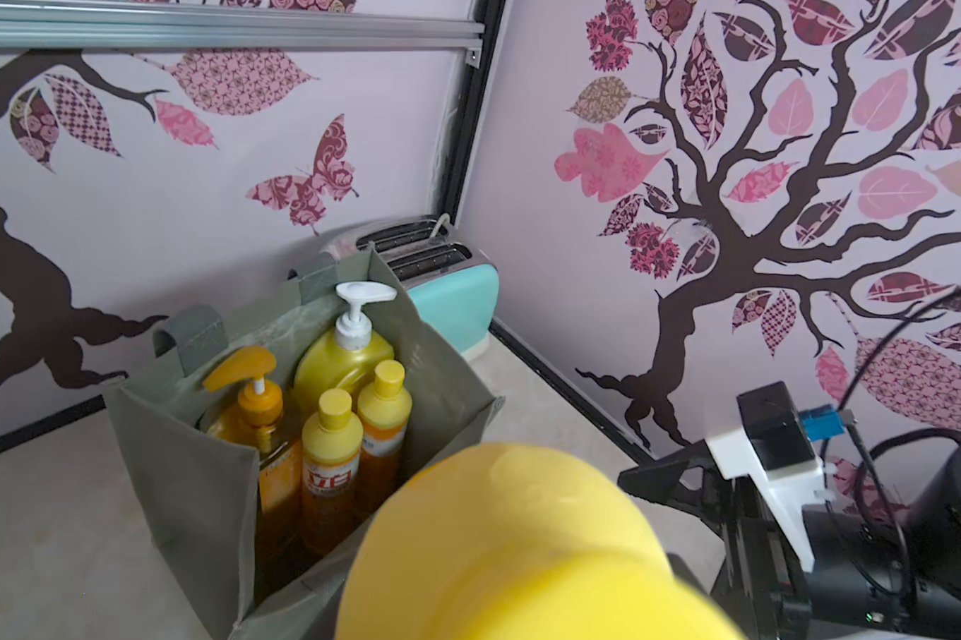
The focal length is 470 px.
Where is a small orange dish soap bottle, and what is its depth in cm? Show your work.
Pixel: (331, 437)
Edge pixels: (302, 471), (356, 472)
Span in pixels = √((356 − 302)² + (472 − 471)²) = 54 px
Real span ≈ 4.9 cm
Distance from the camera = focal length × real span / span in pixels = 470 × 4.9 / 54 = 42.6 cm
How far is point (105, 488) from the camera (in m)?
0.533
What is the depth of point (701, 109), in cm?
62.9
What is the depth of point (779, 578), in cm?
26.0
